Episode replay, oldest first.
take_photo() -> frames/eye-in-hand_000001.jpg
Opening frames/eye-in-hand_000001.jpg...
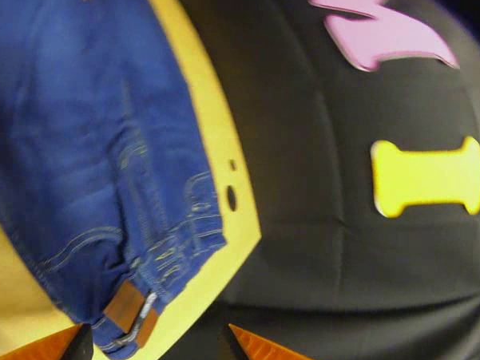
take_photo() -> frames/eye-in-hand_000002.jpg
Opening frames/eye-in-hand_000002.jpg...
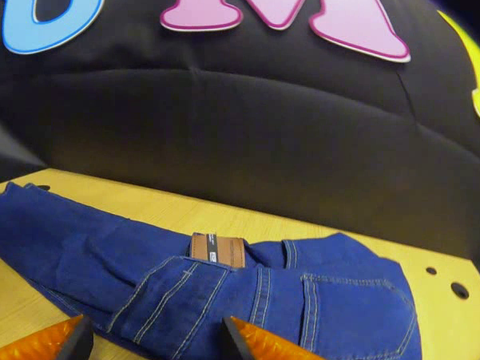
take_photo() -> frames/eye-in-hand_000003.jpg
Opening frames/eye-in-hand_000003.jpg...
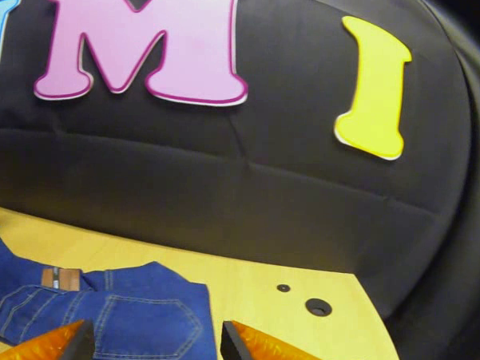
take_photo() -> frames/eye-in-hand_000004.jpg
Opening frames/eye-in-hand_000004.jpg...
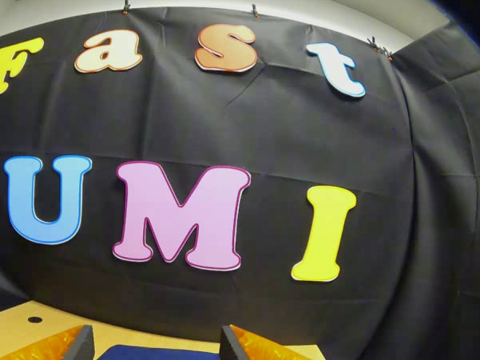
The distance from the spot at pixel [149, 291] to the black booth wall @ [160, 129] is 0.546 meters.
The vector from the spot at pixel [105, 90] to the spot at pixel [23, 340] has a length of 0.941 meters.
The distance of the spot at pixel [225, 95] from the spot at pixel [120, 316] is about 0.880 meters.
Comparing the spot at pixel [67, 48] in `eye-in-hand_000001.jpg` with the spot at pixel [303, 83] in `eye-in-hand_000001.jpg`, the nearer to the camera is the spot at pixel [67, 48] in `eye-in-hand_000001.jpg`.
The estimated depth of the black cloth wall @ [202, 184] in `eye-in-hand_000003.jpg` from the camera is 0.439 meters.
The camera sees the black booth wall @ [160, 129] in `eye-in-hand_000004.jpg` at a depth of 0.697 meters.
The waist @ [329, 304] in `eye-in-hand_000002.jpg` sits 0.190 meters from the camera.
